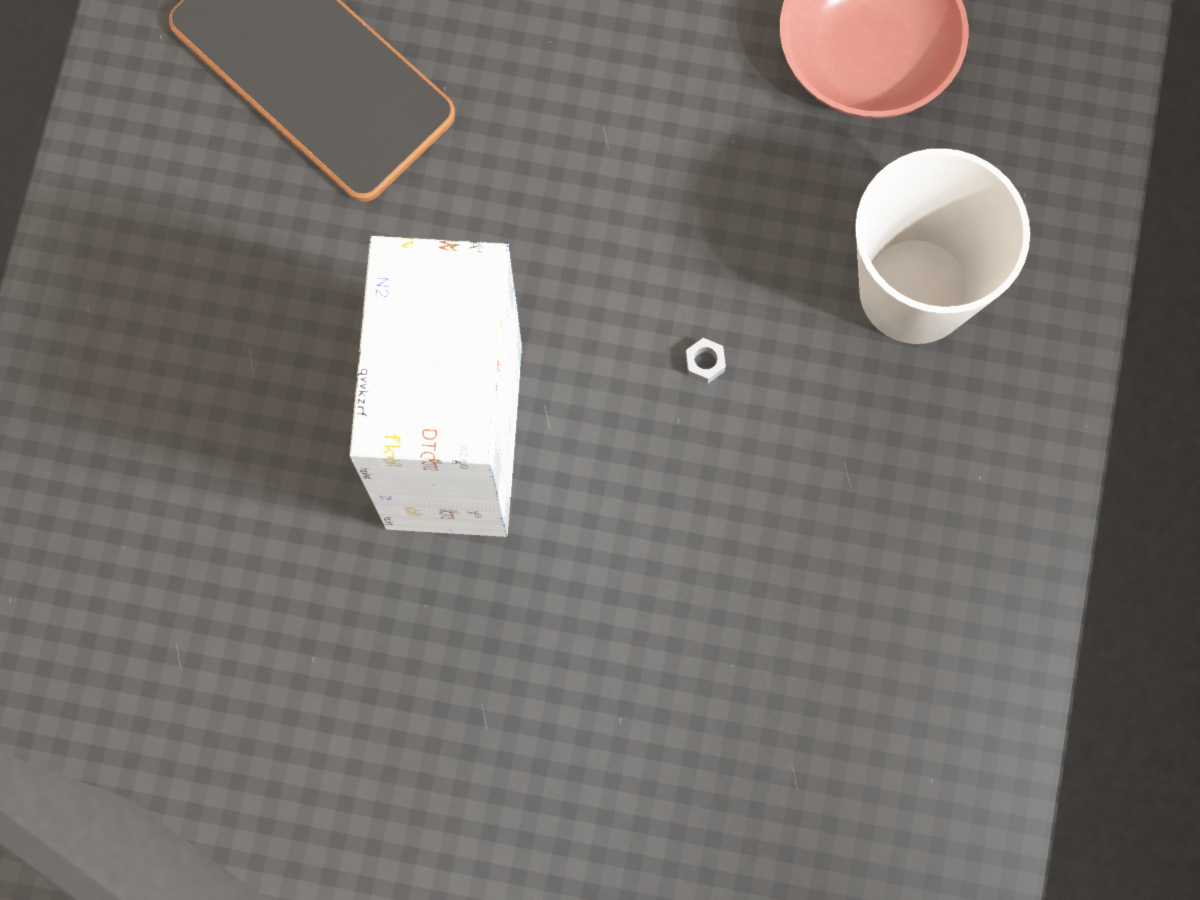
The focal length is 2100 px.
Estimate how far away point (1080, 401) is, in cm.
109.9
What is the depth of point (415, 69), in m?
1.136
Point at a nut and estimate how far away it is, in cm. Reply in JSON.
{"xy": [706, 348], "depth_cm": 109.9}
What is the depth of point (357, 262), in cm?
111.8
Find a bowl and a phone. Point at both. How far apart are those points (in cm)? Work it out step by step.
Bowl: pixel (874, 51), depth ≈ 114.2 cm
Phone: pixel (321, 83), depth ≈ 113.4 cm
Difference in the image plane ≈ 30.0 cm
Depth difference = 114.2 − 113.4 = 0.8 cm
Distance = √(difference in the image plane² + depth difference²) = √(30.0² + 0.8²) = 30.0 cm
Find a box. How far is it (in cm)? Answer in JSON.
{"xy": [438, 385], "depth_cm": 93.3}
